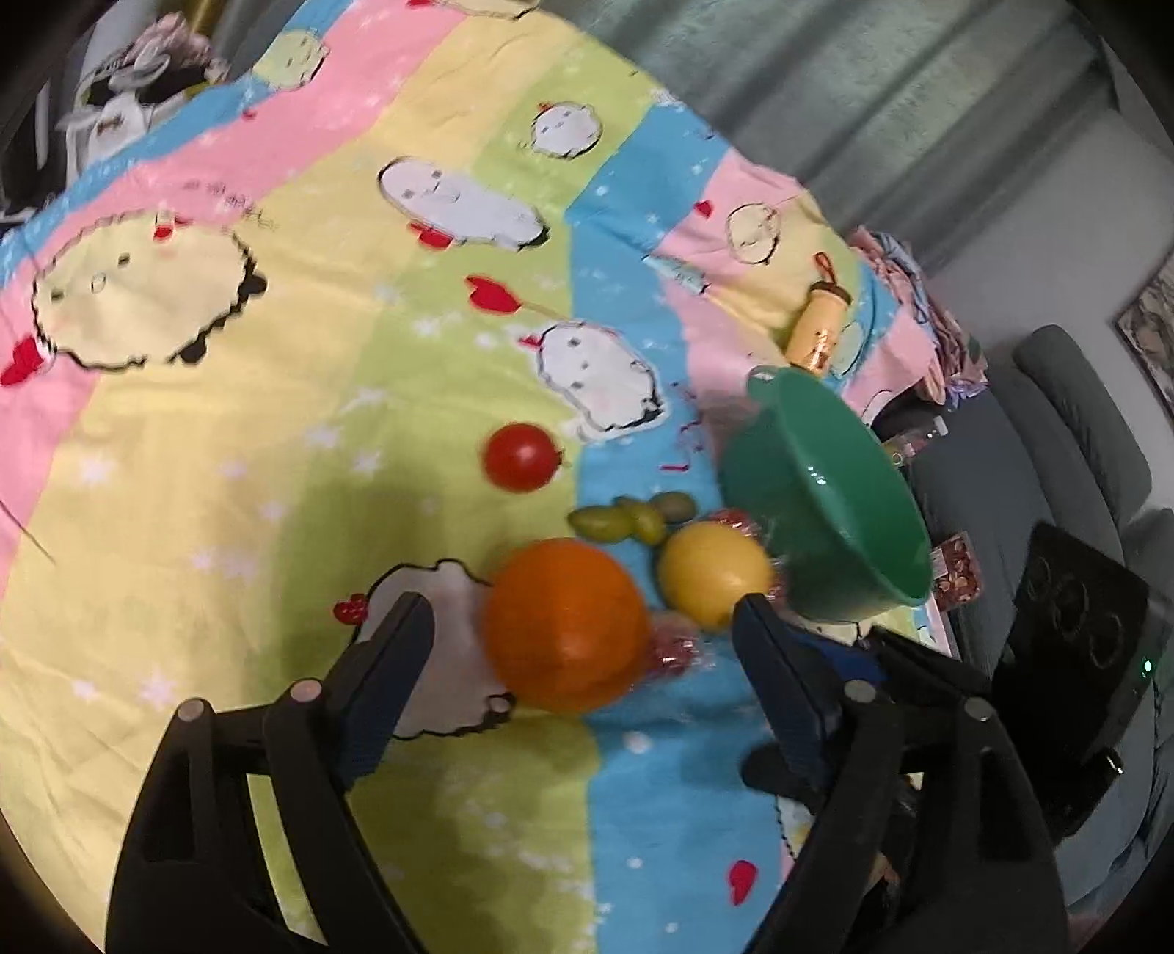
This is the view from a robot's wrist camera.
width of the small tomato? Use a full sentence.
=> The physical width of the small tomato comes out to 3.7 cm.
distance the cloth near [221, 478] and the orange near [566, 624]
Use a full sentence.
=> Measured in 3D, the distance from the cloth to the orange is 14.0 cm.
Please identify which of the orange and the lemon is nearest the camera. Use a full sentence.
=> The orange and the lemon differ in depth, and the closer of them is the orange.
